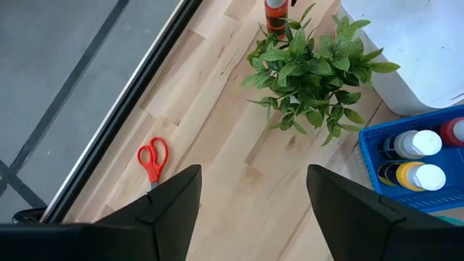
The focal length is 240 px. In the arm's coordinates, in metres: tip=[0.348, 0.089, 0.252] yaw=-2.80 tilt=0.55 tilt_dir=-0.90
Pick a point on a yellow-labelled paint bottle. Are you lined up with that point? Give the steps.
Yellow-labelled paint bottle: at (415, 175)
Spot straight below the gripper: (274, 173)
Offset right in the image ≈ 0.150 m
Offset up in the image ≈ -0.002 m
Image right, in the arm's axes = (cos(yaw), sin(yaw)) = (cos(-2.80), sin(-2.80)) = (-0.942, -0.335)
Image up, in the arm's axes = (-sin(yaw), cos(yaw)) = (0.335, -0.942)
Move = offset right × image right + offset up × image up = 0.150 × (-0.942, -0.335) + (-0.002) × (0.335, -0.942) = (-0.142, -0.048) m
Target = tip + move = (0.348, 0.089) + (-0.142, -0.048) = (0.206, 0.041) m
Distance to move = √((-0.142)² + (-0.048)²) = 0.150 m
Lined up (within 0.02 m)? 0.150 ≥ 0.02, so no
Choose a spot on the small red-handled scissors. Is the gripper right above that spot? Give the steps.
Small red-handled scissors: at (154, 167)
Spot straight below the gripper: (274, 173)
Offset right in the image ≈ -0.203 m
Offset up in the image ≈ 0.010 m
Image right, in the arm's axes = (cos(yaw), sin(yaw)) = (cos(-2.80), sin(-2.80)) = (-0.942, -0.335)
Image up, in the arm's axes = (-sin(yaw), cos(yaw)) = (0.335, -0.942)
Move = offset right × image right + offset up × image up = -0.203 × (-0.942, -0.335) + 0.010 × (0.335, -0.942) = (0.195, 0.059) m
Target = tip + move = (0.348, 0.089) + (0.195, 0.059) = (0.543, 0.148) m
Distance to move = √(0.195² + 0.059²) = 0.204 m
Lined up (within 0.02 m)? 0.204 ≥ 0.02, so no
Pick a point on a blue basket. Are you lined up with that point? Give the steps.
Blue basket: at (431, 201)
Spot straight below the gripper: (274, 173)
Offset right in the image ≈ 0.194 m
Offset up in the image ≈ -0.036 m
Image right, in the arm's axes = (cos(yaw), sin(yaw)) = (cos(-2.80), sin(-2.80)) = (-0.942, -0.335)
Image up, in the arm's axes = (-sin(yaw), cos(yaw)) = (0.335, -0.942)
Move = offset right × image right + offset up × image up = 0.194 × (-0.942, -0.335) + (-0.036) × (0.335, -0.942) = (-0.195, -0.031) m
Target = tip + move = (0.348, 0.089) + (-0.195, -0.031) = (0.153, 0.058) m
Distance to move = √((-0.195)² + (-0.031)²) = 0.197 m
Lined up (within 0.02 m)? 0.197 ≥ 0.02, so no
